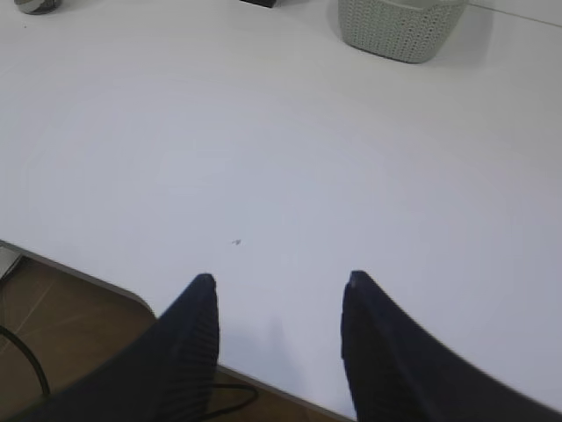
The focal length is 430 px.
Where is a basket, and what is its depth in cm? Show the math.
Location: (407, 31)
Opposite edges: (342, 31), (450, 31)
Size in pixels = 450 - 342 = 108 px
Actual size ~ 12.7 cm
Distance = focal length * actual size / size in pixels = 430 * 12.7 / 108 = 50.6 cm
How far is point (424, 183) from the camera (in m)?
0.423
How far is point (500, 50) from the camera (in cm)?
56.4
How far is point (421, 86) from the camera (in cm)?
51.2
